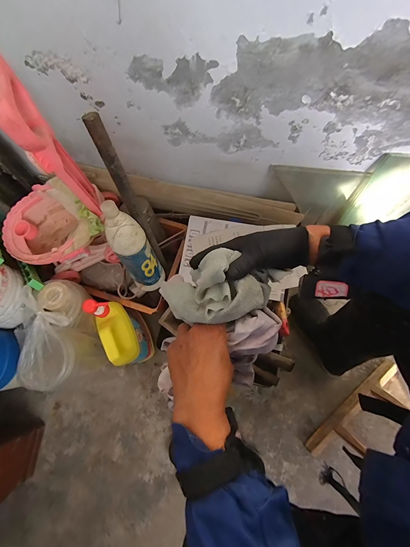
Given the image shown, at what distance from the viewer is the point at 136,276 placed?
0.58 metres

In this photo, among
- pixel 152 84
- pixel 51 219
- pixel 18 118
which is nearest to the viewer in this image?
pixel 18 118

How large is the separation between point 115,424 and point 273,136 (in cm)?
76.4

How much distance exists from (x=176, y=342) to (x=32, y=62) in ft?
1.45

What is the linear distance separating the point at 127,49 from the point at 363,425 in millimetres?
911

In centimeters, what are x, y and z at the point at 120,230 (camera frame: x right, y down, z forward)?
(-15.4, -7.8, 47.8)

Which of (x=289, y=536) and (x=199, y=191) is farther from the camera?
(x=199, y=191)

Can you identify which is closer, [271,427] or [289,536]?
[289,536]

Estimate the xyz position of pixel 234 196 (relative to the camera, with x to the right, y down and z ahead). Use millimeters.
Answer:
(68, -175, 594)

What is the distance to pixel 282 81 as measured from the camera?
0.35 m

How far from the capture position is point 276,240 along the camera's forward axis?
1.071 feet

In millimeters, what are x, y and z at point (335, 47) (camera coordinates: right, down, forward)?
(151, -261, 302)

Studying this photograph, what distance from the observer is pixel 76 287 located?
0.55 m

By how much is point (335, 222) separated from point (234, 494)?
0.57 metres

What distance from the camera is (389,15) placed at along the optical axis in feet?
0.88

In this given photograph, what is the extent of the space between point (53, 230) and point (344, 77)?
0.59 metres

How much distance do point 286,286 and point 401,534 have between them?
42.4 centimetres

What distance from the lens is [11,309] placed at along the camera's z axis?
50.4 centimetres

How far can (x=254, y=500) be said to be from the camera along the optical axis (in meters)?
0.22

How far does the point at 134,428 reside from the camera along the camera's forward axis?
27.16 inches

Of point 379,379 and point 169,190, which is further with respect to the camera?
point 379,379

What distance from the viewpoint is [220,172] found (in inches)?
21.50

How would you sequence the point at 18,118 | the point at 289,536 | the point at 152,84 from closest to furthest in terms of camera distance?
the point at 289,536 < the point at 18,118 < the point at 152,84
